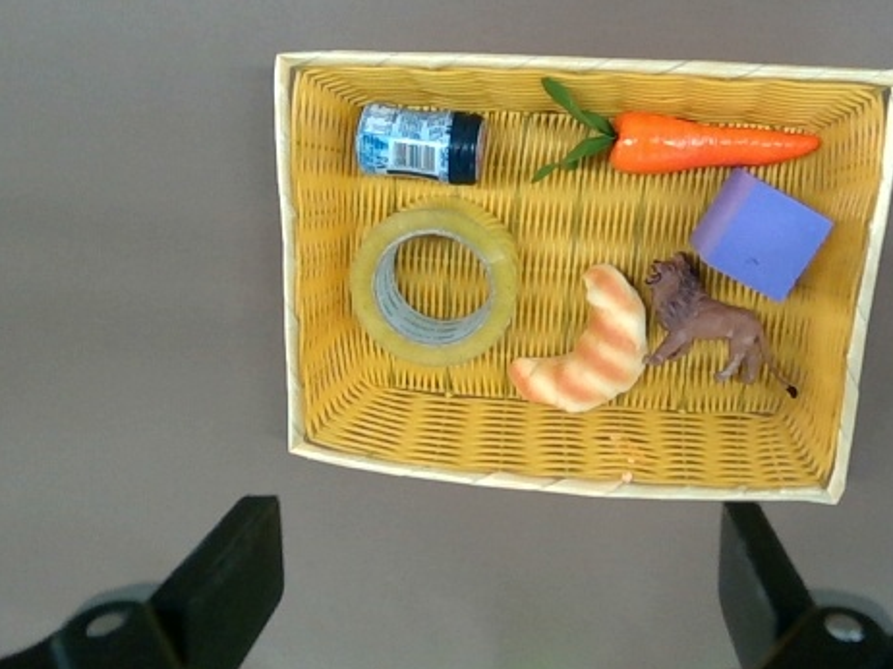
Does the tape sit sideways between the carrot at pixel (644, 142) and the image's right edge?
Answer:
No
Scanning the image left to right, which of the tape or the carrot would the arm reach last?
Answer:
The carrot
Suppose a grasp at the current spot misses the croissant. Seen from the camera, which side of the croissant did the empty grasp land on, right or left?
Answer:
Left
